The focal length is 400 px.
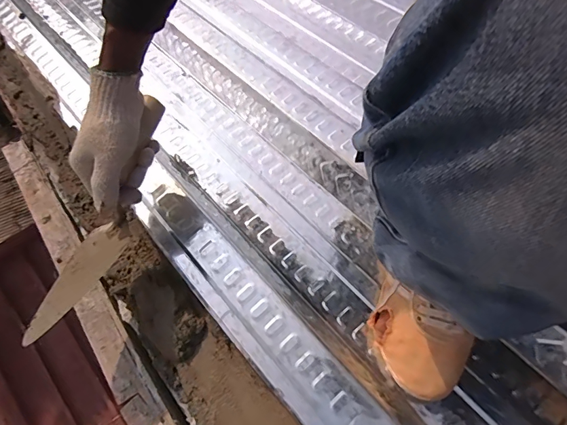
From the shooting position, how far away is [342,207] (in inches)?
23.55

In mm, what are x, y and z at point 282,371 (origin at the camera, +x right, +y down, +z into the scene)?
(-2, 173, 440)

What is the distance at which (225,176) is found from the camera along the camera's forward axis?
631 millimetres

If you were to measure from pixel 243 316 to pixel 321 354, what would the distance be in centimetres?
9.8

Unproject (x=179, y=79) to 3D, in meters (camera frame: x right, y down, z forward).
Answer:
(-0.198, -0.255, 0.756)

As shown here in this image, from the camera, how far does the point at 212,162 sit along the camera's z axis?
2.111 ft

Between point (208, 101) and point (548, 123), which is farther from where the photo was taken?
point (208, 101)

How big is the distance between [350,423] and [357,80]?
1.863ft

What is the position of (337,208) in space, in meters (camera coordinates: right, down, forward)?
(0.078, -0.006, 0.598)

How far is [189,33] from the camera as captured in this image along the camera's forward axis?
0.75 m

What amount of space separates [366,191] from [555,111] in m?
0.48

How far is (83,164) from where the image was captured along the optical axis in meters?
0.44

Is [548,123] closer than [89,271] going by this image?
Yes

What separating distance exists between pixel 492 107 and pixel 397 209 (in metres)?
0.08

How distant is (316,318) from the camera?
0.51m

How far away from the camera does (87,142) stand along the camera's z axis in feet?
1.40

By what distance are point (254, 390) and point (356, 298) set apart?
6.82 inches

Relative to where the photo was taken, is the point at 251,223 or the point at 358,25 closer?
the point at 251,223

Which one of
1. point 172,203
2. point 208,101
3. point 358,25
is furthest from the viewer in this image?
point 358,25

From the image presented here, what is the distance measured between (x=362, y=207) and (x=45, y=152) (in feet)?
1.78

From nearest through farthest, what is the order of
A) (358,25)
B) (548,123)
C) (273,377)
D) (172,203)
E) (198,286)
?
1. (548,123)
2. (273,377)
3. (198,286)
4. (172,203)
5. (358,25)

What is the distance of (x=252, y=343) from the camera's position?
45.3 centimetres

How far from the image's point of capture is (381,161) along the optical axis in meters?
0.17
